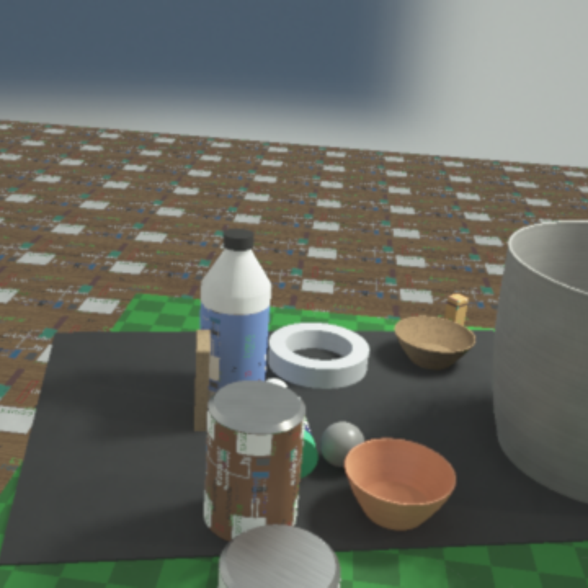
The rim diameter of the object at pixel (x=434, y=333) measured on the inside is 8.8 centimeters.
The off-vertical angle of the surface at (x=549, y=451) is 12 deg.
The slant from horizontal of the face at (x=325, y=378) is 90 deg.
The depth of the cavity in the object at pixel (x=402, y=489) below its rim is 3.3 centimeters.
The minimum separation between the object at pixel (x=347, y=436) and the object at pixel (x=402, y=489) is 1.4 centimeters.
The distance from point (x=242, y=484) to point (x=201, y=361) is 16.4 centimeters.
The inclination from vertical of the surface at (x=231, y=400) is 90 deg.
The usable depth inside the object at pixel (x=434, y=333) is 2.7 centimeters.
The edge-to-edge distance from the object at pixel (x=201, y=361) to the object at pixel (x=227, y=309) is 0.8 centimeters.
